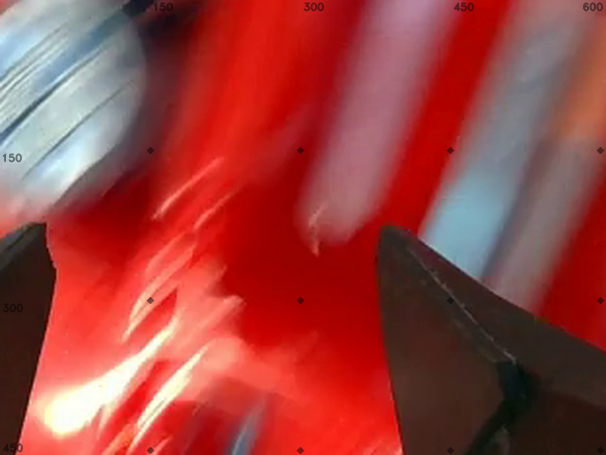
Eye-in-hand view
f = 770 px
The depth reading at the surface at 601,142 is twenty-five centimetres.
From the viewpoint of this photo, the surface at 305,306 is twenty-four centimetres away.
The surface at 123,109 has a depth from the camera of twenty-three centimetres.
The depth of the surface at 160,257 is twenty-one centimetres.
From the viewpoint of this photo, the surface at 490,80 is twenty-five centimetres away.
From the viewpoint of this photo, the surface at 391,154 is twenty-six centimetres away.
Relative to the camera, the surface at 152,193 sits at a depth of twenty-three centimetres.
